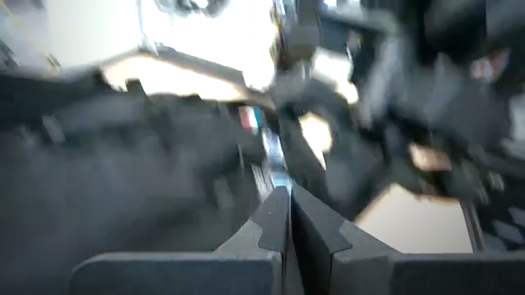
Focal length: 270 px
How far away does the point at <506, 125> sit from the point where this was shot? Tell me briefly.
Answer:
Seen from the camera, the point at <506, 125> lies at a depth of 187 millimeters.
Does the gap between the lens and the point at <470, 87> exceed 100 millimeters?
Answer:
Yes.
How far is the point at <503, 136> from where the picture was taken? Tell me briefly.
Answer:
In this image, the depth of the point at <503, 136> is roughly 189 millimeters.
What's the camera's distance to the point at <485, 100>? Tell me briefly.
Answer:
Relative to the camera, the point at <485, 100> sits at a depth of 183 millimeters.
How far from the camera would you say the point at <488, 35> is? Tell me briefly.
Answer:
Looking through the camera, the point at <488, 35> is about 176 millimeters away.
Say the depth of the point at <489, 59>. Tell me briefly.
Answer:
From the viewpoint of this photo, the point at <489, 59> is 185 millimeters away.
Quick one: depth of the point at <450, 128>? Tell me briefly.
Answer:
The camera is separated from the point at <450, 128> by 180 millimeters.
